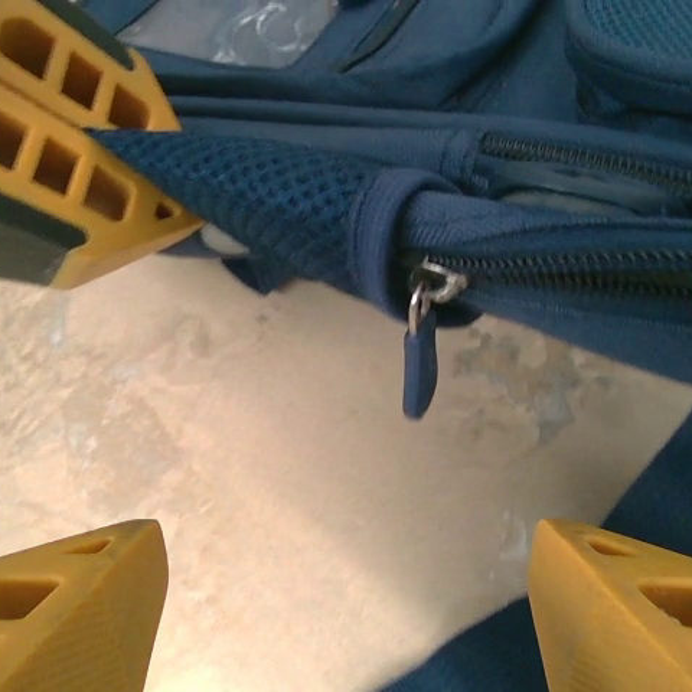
**Question:** What horizontal direction, left or right, takes the bag seen at (575,169) to the zip slider seen at (436,284) in this picture?
**Answer:** Left

**Question:** would the gripper's fingertips end up short of the bag seen at (575,169) after going 93 mm forward?
**Answer:** Nope

**Question:** The zip slider seen at (436,284) remains still. In the picture, must the bag seen at (575,169) travel down or up to get to it?
**Answer:** Down

